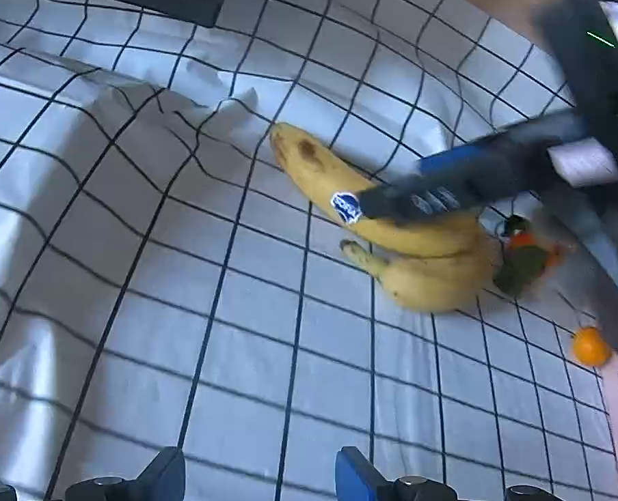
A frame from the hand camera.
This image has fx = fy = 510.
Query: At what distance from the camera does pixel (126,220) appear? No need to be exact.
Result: Approximately 27 centimetres
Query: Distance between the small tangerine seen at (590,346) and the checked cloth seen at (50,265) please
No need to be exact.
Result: Approximately 40 centimetres
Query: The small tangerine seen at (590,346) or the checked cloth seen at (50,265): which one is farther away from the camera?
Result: The small tangerine
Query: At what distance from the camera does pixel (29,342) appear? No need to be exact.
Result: Approximately 19 centimetres
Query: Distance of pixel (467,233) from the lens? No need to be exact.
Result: Approximately 34 centimetres
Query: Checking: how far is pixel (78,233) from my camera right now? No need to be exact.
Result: Approximately 24 centimetres
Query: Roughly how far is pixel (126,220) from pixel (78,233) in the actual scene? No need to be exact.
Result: Approximately 3 centimetres
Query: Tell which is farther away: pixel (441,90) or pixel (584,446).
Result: Pixel (441,90)
